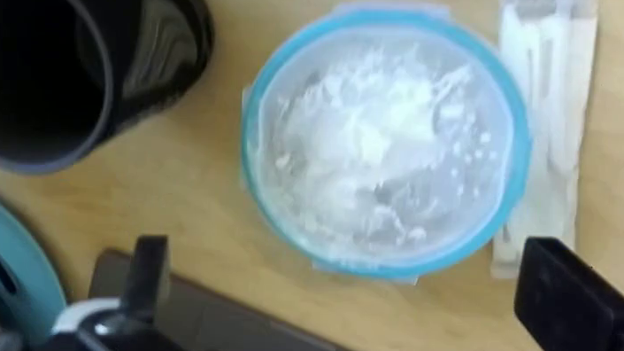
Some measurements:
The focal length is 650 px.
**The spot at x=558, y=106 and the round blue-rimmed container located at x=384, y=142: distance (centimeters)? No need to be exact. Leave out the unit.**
11

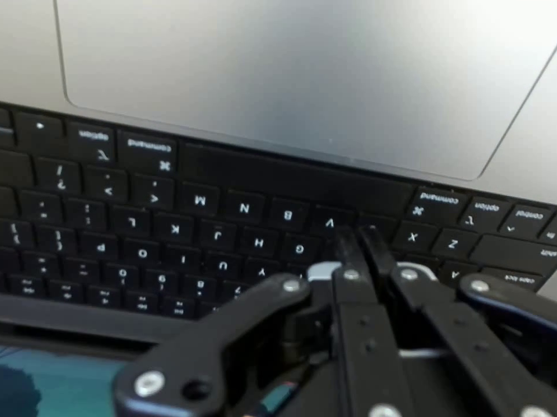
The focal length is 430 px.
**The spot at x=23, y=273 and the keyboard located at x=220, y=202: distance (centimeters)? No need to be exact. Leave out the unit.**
11

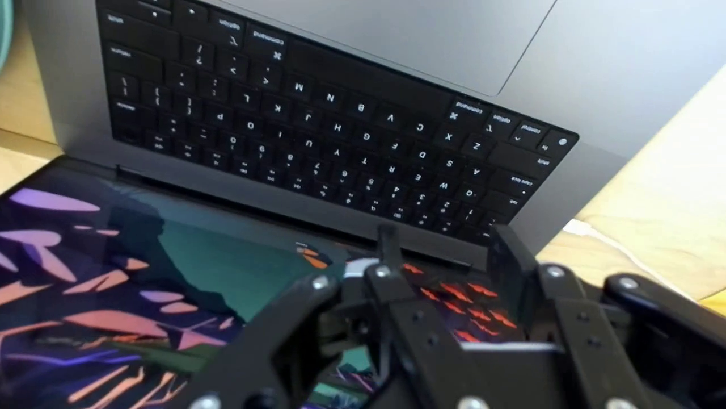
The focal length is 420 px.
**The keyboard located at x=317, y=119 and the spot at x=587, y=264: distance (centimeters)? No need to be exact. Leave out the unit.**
26

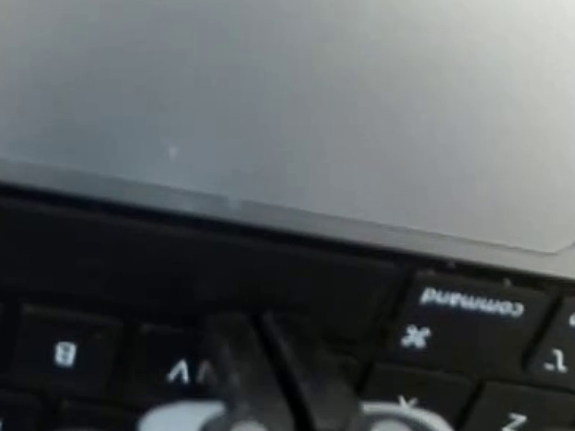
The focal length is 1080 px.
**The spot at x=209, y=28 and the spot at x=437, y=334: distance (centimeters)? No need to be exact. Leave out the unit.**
6

